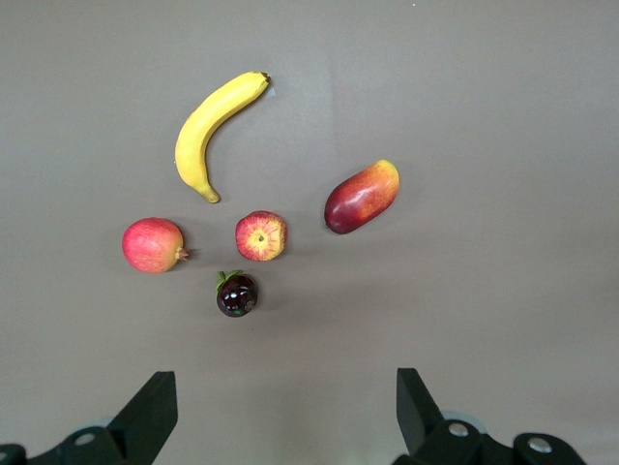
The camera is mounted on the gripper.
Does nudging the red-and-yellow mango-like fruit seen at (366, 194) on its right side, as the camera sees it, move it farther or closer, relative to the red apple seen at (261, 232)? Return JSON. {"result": "closer"}
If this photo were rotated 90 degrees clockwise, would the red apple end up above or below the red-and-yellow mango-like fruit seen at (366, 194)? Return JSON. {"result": "above"}
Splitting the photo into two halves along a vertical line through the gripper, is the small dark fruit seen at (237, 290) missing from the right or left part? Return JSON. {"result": "right"}
